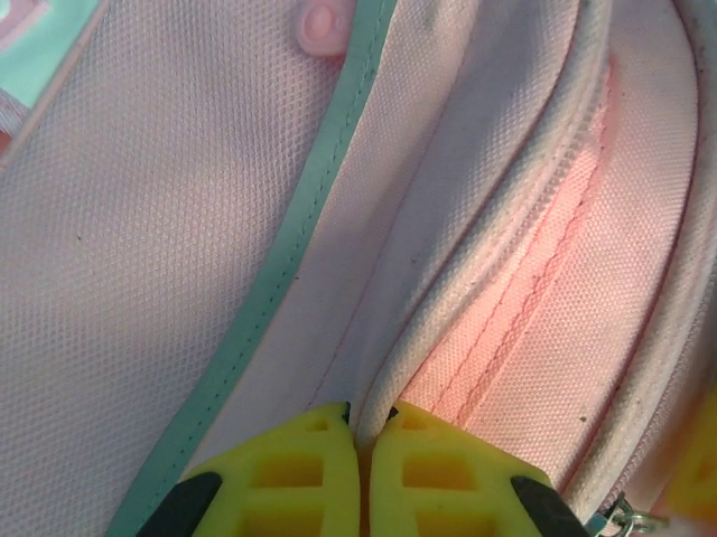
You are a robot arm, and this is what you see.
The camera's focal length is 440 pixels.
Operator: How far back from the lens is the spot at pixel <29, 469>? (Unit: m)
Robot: Around 0.098 metres.
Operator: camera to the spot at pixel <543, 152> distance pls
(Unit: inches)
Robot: Around 3.2 inches.
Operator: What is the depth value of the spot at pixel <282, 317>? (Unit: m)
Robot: Around 0.105 metres.
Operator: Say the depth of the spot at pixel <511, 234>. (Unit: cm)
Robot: Around 8.3 centimetres.
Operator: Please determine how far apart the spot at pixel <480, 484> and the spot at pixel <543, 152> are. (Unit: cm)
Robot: Around 5.8 centimetres.
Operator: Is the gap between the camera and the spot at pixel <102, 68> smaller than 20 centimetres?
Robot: Yes.
